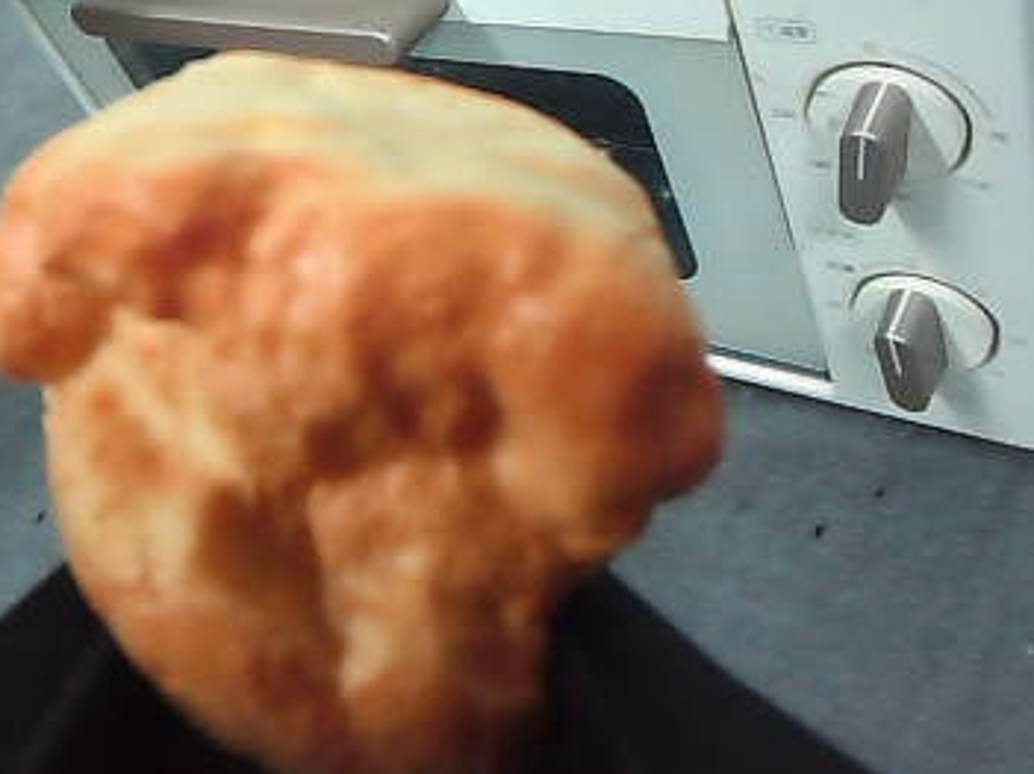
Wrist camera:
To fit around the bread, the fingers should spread 0.044 meters.
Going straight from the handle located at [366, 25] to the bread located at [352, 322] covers 0.289 meters.
